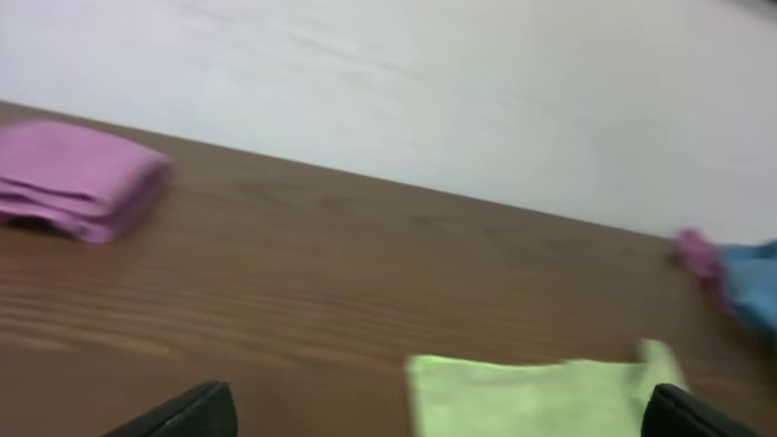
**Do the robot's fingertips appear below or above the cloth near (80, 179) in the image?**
below

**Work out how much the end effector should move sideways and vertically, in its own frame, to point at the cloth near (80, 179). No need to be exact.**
left: 27 centimeters, down: 3 centimeters

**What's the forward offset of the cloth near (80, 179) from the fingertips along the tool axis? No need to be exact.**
25 centimeters

